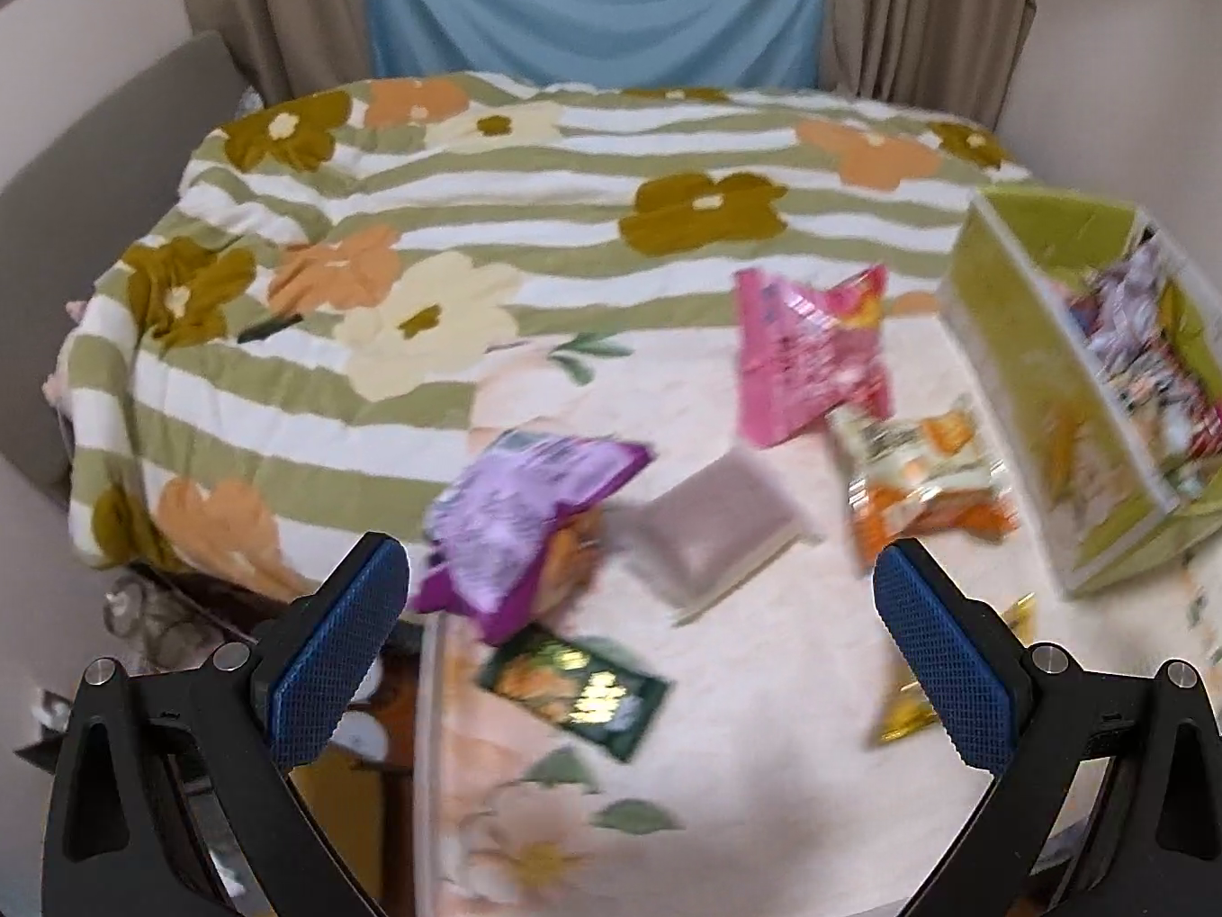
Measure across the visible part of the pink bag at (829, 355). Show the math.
Real size ≈ 10.4 cm
Edges: (738, 359), (883, 354)
Size in pixels = √((883 − 738)² + (359 − 354)²) = 145 px
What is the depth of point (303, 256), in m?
0.85
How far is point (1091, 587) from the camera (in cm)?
27.5
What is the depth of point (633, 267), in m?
0.81
